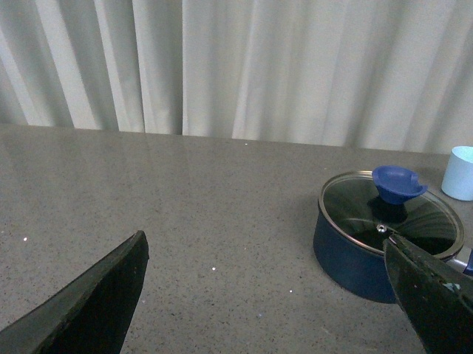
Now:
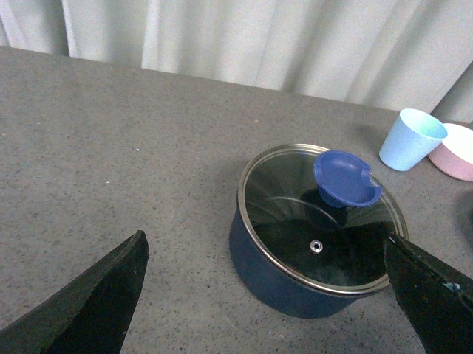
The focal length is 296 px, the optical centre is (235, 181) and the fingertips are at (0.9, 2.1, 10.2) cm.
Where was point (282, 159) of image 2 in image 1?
[349, 183]
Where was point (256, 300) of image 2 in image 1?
[340, 288]
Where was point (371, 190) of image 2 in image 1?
[419, 188]
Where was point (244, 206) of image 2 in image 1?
[324, 207]
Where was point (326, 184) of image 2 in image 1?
[382, 183]
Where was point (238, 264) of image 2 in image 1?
[322, 259]
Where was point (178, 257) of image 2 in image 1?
[275, 257]
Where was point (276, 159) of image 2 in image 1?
[344, 184]
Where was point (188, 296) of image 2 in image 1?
[286, 282]
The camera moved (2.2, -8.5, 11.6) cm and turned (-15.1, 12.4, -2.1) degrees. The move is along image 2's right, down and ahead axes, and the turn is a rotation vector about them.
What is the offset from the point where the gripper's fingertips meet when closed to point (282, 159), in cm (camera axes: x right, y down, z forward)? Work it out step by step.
In image 1: (349, 183)
Lens distortion: small
Corrected for the turn = (349, 183) rotated by (15.1, -12.4, 2.1) degrees = (283, 108)
Parallax in y = 108 - 159 = -51 px
Pixels from centre = 108 - 181 = -73 px
Depth = (focal length * move down - pixels from centre * move ahead) / parallax = (296 * (-8.5) - (-73) * 11.6) / (-51) = (-2516 - (-846.8)) / (-51) = -1669.2 / (-51) = 32.7 cm
Right of the camera = (x - centre x) * depth / focal length = (282 - 235) * 32.7 / 296 = 5.2 cm
Down from the camera = (y - centre y) * depth / focal length = (159 - 181) * 32.7 / 296 = -2.4 cm
Offset = (right, down, depth) - fingertips = (5.2, -2.4, 32.7) - (0.9, 2.1, 10.2) = (4.3, -4.5, 22.5) cm
Between the fingers? no
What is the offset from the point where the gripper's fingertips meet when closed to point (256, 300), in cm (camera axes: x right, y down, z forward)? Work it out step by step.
In image 1: (340, 288)
Lens distortion: small
Corrected for the turn = (340, 288) rotated by (15.1, -12.4, 2.1) degrees = (266, 205)
Parallax in y = 205 - 300 = -95 px
Pixels from centre = 205 - 181 = 24 px
Depth = (focal length * move down - pixels from centre * move ahead) / parallax = (296 * (-8.5) - 24 * 11.6) / (-95) = (-2516 - 278.4) / (-95) = -2794.4 / (-95) = 29.4 cm
Right of the camera = (x - centre x) * depth / focal length = (256 - 235) * 29.4 / 296 = 2.1 cm
Down from the camera = (y - centre y) * depth / focal length = (300 - 181) * 29.4 / 296 = 11.8 cm
Offset = (right, down, depth) - fingertips = (2.1, 11.8, 29.4) - (0.9, 2.1, 10.2) = (1.2, 9.7, 19.2) cm
Between the fingers? no
